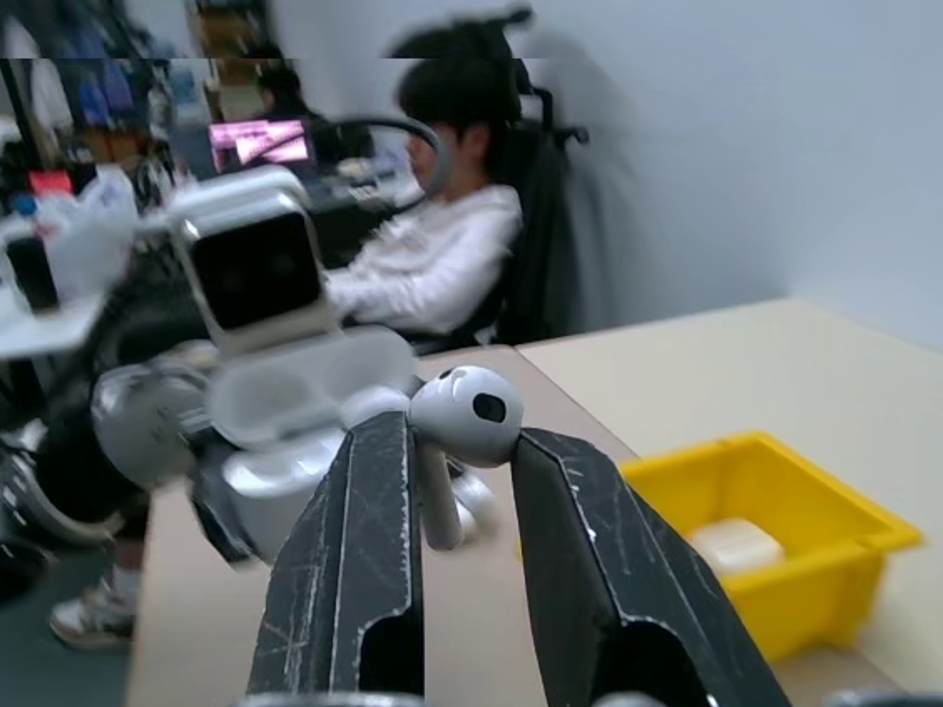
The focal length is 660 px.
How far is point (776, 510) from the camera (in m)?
0.402
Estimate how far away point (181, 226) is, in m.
0.204
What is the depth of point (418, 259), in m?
1.256
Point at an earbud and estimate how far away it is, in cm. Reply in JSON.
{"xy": [467, 410], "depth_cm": 9.7}
